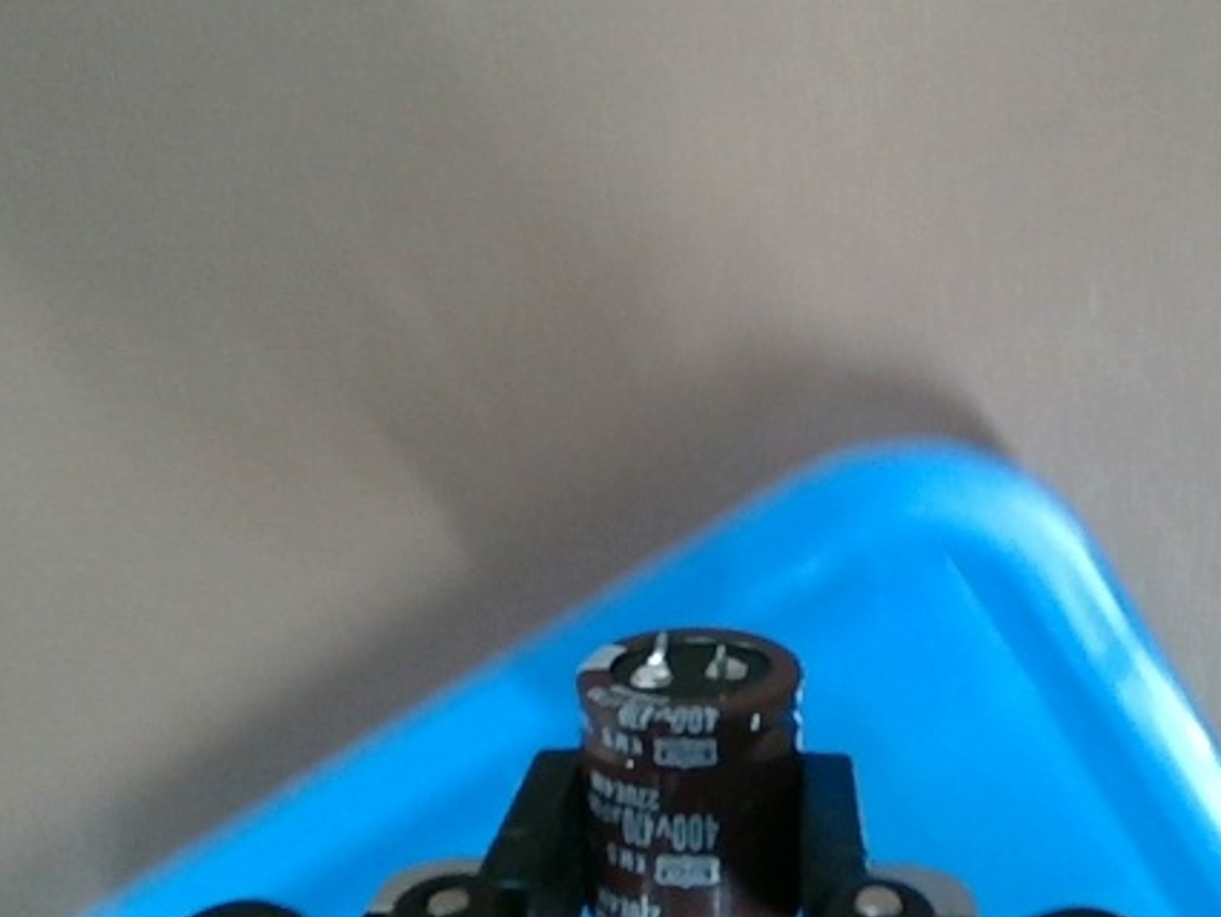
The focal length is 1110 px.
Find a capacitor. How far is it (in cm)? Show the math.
Position in the image: (689, 755)
Endpoints: (589, 831), (798, 831)
Size in the image = 798 - 589 = 209 px
Actual size ≈ 2.7 cm
Depth = focal length * actual size / size in the image = 1110 * 2.7 / 209 = 14.3 cm
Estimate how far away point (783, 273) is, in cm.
20.8
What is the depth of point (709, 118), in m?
0.202
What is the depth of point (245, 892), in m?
0.200
